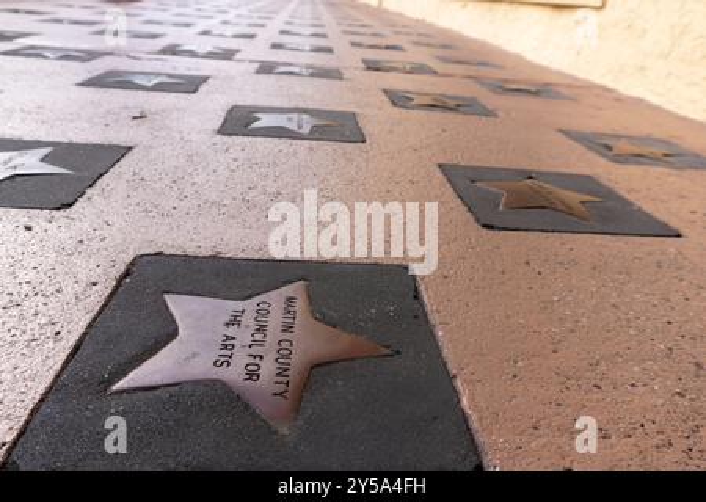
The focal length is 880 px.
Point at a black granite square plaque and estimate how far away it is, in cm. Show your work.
Location: (548, 203)
Edges: (451, 184), (680, 234)
Size in pixels = √((680 - 451)² + (234 - 184)²) = 234 px
Real size ≈ 28.7 cm
Depth = focal length × real size / size in pixels = 880 × 28.7 / 234 = 107.9 cm
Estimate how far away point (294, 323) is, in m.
0.755
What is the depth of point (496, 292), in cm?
84.3
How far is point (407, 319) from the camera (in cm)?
78.3
